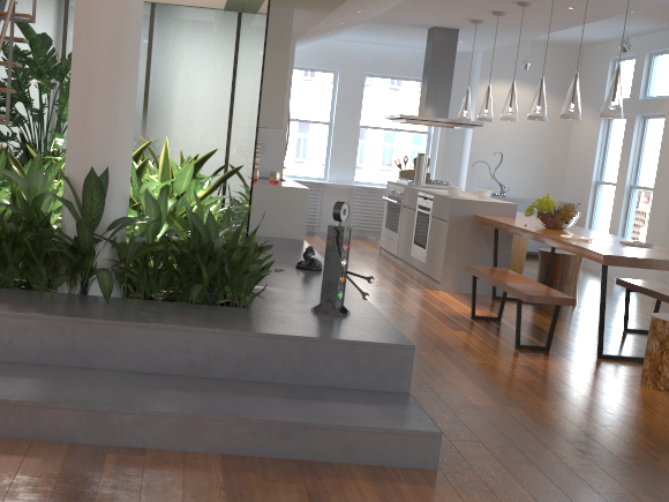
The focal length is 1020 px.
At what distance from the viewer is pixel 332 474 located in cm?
379

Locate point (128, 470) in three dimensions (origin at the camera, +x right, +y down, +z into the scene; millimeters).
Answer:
(-732, 780, 3562)

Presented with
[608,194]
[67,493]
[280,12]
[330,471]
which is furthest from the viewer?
[608,194]

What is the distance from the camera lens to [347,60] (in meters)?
13.8

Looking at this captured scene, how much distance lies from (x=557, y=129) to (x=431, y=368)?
8.47m

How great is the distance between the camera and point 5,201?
5235mm

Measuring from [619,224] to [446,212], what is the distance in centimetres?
353

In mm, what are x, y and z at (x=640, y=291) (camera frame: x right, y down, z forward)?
(2238, 304, 7756)

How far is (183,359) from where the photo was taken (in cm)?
441

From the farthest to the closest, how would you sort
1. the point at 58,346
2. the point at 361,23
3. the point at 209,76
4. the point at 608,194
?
the point at 608,194, the point at 361,23, the point at 209,76, the point at 58,346

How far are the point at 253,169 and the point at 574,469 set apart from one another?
249 centimetres

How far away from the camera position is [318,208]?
45.7ft

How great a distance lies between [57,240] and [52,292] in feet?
0.84

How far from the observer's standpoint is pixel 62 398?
12.6 feet

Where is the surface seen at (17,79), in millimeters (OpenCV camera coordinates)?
(-2513, -1369, 8021)

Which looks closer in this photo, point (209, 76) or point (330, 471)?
point (330, 471)

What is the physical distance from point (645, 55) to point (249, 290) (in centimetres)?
813

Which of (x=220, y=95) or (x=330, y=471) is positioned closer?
(x=330, y=471)

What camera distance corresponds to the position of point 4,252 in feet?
15.9

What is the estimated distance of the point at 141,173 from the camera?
591 cm

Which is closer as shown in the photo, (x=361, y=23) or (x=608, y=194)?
(x=361, y=23)

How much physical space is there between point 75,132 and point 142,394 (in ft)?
4.96

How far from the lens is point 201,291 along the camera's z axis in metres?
4.89
